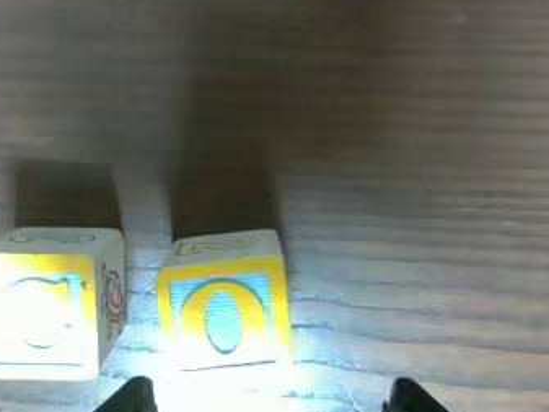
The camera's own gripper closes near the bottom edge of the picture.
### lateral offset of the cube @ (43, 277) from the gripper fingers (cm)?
4.8 centimeters left

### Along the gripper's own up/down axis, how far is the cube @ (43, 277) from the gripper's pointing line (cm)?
1.0 centimeters up

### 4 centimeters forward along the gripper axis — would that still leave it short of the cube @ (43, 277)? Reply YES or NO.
NO

